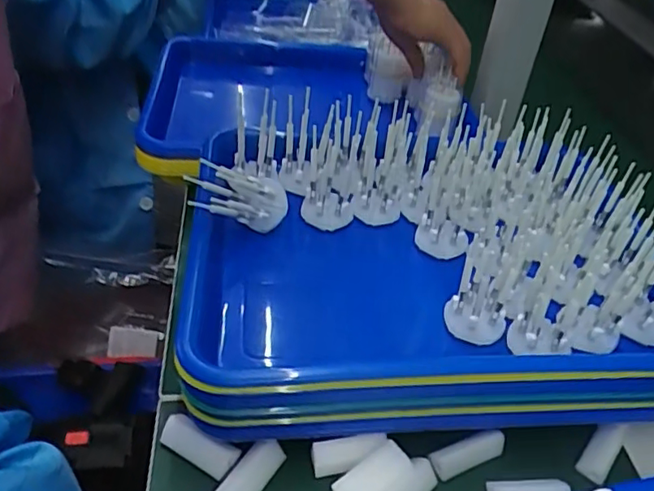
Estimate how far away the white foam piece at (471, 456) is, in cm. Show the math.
Edges: (433, 469), (505, 439)
True size ~ 4.8 cm
Size in the image = sqrt((505 - 433)**2 + (469 - 439)**2) = 78 px
Focal length ~ 580 px
Distance = focal length * true size / size in the image = 580 * 4.8 / 78 = 35.7 cm
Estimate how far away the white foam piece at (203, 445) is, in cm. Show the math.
Edges: (164, 425), (231, 467)
True size ~ 4.7 cm
Size in the image = sqrt((231 - 164)**2 + (467 - 425)**2) = 79 px
Distance = focal length * true size / size in the image = 580 * 4.7 / 79 = 34.5 cm
